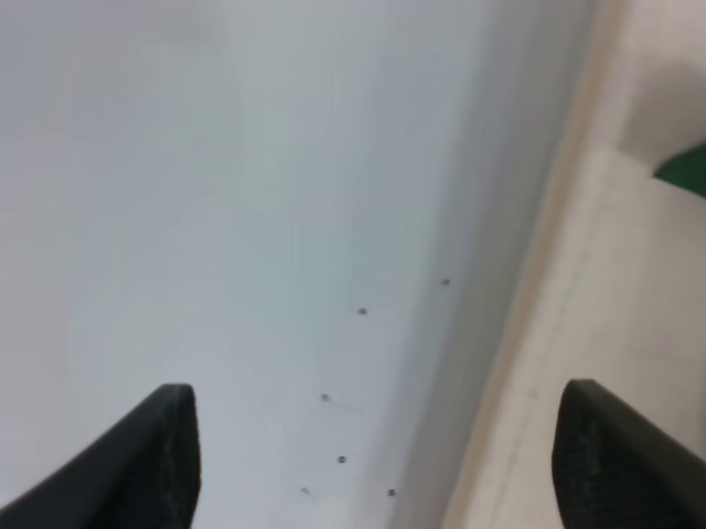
distance camera to point x=125, y=174	23.4 cm
camera range to point x=34, y=299	24.6 cm
point x=104, y=209 depth from viewpoint	23.8 cm
depth reading for point x=148, y=189	23.5 cm
